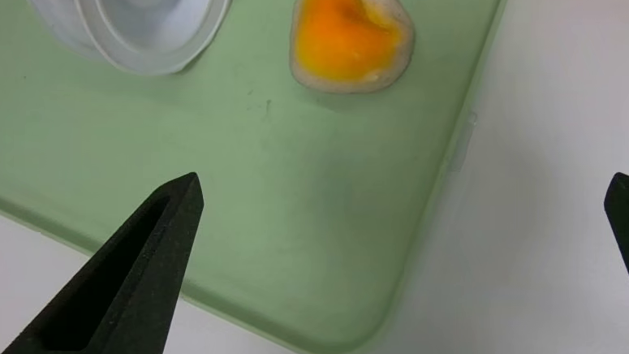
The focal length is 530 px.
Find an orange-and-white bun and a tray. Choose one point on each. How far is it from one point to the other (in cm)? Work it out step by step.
Orange-and-white bun: at (350, 26), depth ≈ 24.3 cm
Tray: at (47, 134), depth ≈ 33.6 cm
Difference across the image ≈ 19.9 cm
Depth difference = 33.6 - 24.3 = 9.3 cm
Distance = √(difference across the image² + depth difference²) = √(19.9² + 9.3²) = 22.0 cm
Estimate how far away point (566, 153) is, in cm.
24.7
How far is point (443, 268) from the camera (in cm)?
25.4
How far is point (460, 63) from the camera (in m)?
0.27
